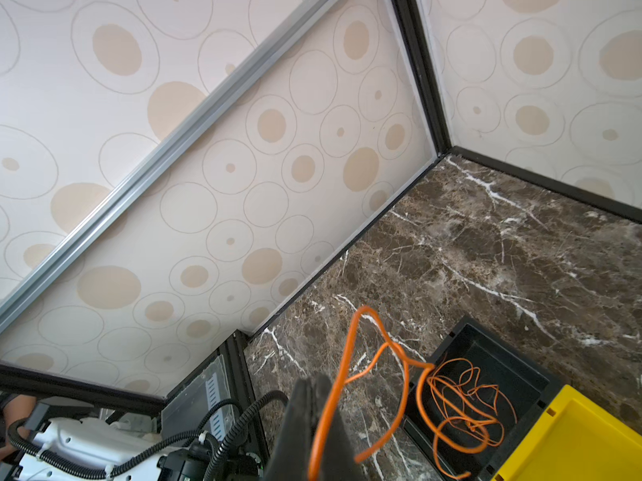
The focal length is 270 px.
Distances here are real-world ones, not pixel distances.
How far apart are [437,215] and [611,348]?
0.325 meters

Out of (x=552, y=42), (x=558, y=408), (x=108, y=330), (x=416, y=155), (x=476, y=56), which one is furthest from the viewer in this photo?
(x=416, y=155)

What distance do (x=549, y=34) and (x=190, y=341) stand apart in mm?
891

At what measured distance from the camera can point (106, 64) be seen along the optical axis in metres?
0.379

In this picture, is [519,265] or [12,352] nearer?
[519,265]

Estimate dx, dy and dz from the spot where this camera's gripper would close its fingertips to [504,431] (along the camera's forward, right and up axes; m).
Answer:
(0.273, 0.249, -0.188)

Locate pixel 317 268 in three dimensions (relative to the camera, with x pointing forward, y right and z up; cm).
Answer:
(76.5, -1.2, -7.4)

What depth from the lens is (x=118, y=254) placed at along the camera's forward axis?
0.510 meters

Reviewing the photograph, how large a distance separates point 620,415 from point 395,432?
273 mm

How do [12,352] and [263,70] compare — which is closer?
[263,70]

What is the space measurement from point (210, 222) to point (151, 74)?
10.24 inches

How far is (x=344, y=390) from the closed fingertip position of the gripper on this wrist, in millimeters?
468

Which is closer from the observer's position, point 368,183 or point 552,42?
point 552,42

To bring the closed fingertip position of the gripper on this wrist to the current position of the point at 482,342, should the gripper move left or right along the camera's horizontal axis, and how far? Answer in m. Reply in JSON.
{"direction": "right", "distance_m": 0.247}

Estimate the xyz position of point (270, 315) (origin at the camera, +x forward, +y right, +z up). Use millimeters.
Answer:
(771, -147, -202)

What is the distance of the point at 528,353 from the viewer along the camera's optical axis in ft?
1.314

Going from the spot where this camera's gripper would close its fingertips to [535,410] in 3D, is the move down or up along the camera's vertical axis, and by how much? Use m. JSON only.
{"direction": "down", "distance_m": 0.128}

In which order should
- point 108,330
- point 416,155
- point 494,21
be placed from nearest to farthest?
point 494,21
point 108,330
point 416,155

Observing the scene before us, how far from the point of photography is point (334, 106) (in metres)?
0.564

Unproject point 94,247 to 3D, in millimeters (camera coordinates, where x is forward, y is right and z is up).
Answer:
(486, -420, -13)

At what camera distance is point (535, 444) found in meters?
0.295

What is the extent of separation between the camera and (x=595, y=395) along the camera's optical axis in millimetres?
347

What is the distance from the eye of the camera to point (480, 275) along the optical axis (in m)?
0.491

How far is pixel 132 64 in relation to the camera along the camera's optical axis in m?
0.391

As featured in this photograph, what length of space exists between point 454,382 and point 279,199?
456 millimetres

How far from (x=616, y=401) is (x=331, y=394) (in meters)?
0.454

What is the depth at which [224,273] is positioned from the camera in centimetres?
63.9
